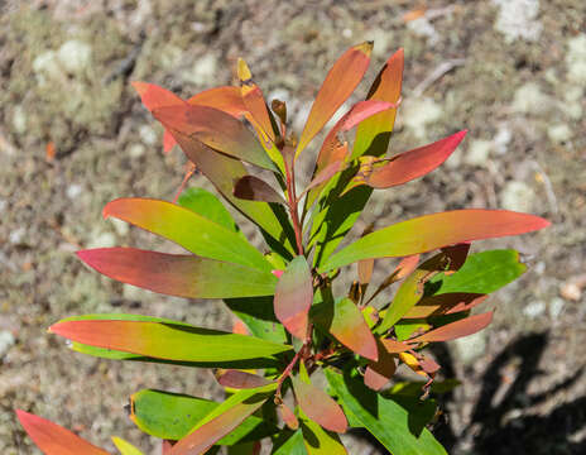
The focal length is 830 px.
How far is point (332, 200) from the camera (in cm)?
38.6
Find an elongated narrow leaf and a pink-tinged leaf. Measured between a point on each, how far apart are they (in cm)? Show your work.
Elongated narrow leaf: pixel (166, 340), depth ≈ 36.1 cm
Pink-tinged leaf: pixel (436, 234), depth ≈ 34.2 cm
Gap across the image ≈ 12.3 cm
Depth gap = 36.1 − 34.2 = 1.9 cm
Straight-line distance = √(gap across the image² + depth gap²) = √(12.3² + 1.9²) = 12.4 cm
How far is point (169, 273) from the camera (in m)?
0.340
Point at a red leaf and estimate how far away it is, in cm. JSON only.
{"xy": [336, 90], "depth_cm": 34.7}
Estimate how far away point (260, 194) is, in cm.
33.5
